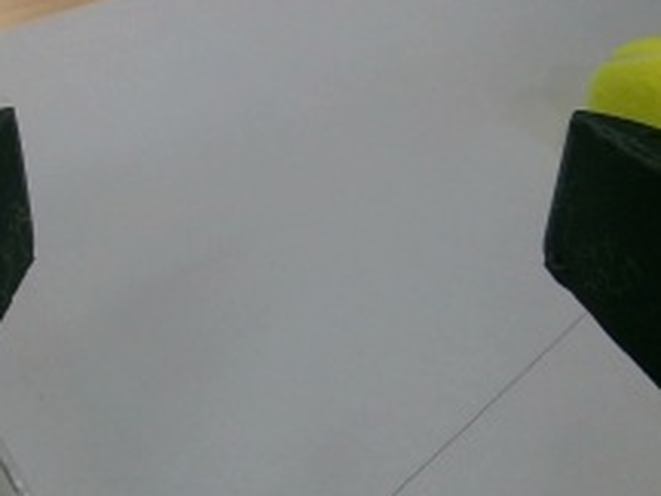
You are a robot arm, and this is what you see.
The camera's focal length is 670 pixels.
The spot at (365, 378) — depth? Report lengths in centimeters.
Approximately 26.8cm.
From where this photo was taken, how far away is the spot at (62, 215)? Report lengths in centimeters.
Roughly 27.2cm.
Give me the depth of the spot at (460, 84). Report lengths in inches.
Roughly 15.9in from the viewpoint.
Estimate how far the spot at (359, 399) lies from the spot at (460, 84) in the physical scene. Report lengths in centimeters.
It's about 22.1cm.
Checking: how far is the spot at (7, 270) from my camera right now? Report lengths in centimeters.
Depth: 9.0cm.
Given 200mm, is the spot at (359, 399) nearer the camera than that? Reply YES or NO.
NO
